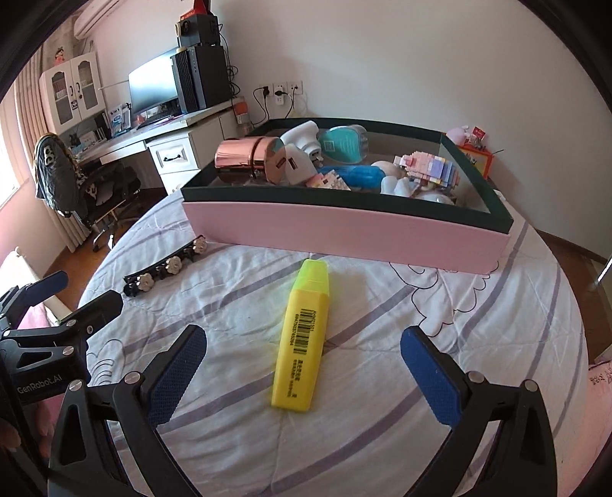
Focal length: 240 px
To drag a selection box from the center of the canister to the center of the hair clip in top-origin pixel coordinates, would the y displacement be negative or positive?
Positive
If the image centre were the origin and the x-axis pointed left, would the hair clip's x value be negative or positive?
Positive
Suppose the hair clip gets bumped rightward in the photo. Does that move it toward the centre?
Yes
